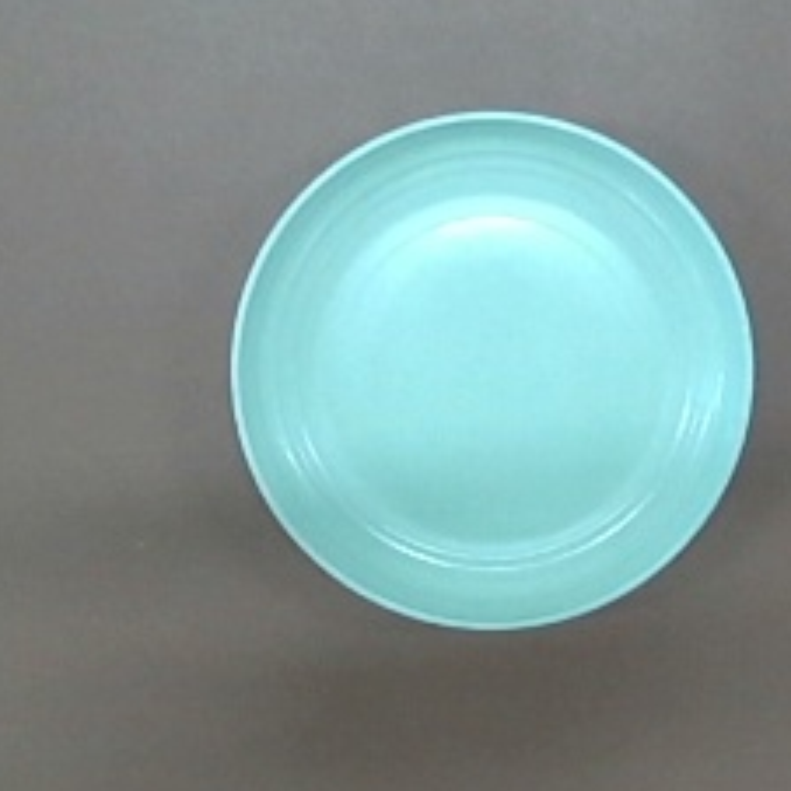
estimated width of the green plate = 19.6 centimeters
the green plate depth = 52.9 centimeters
